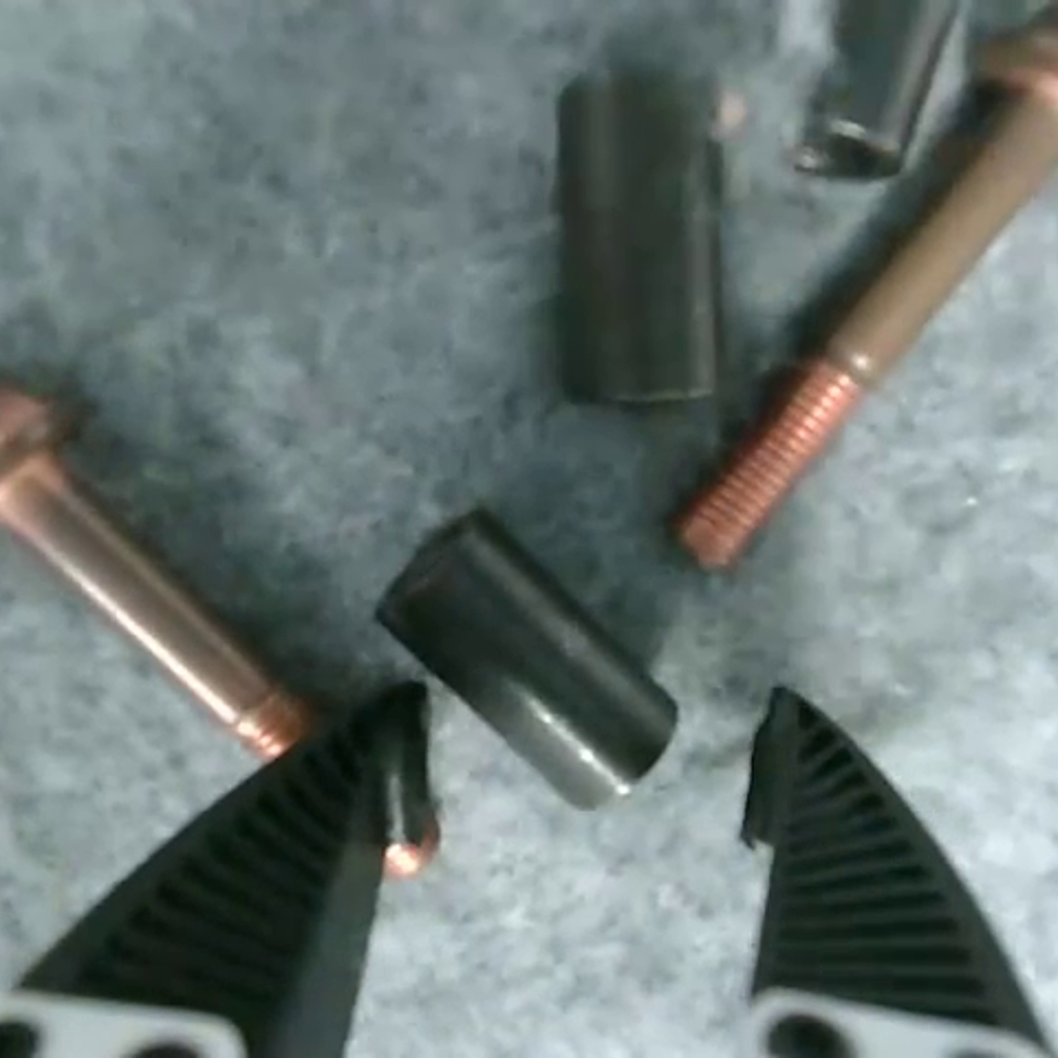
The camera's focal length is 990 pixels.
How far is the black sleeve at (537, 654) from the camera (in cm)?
10.7
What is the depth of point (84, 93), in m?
0.108
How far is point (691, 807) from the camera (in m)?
0.126
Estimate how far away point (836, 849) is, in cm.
9.5
